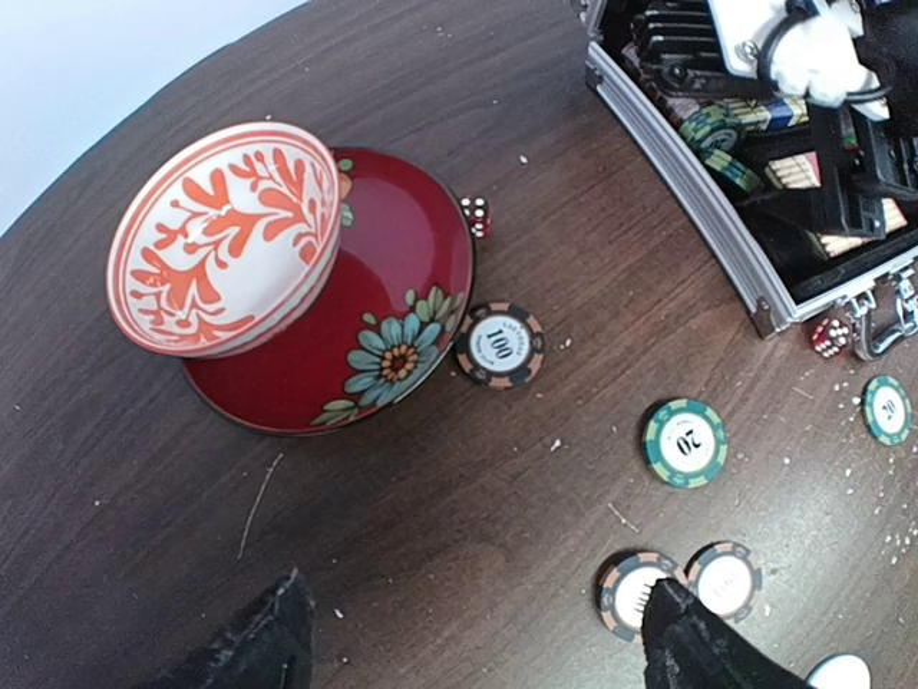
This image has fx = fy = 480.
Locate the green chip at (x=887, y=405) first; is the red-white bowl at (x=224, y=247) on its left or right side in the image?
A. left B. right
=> A.
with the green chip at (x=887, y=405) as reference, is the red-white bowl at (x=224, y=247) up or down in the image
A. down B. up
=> B.
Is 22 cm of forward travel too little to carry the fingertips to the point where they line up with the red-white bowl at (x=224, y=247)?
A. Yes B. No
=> B.
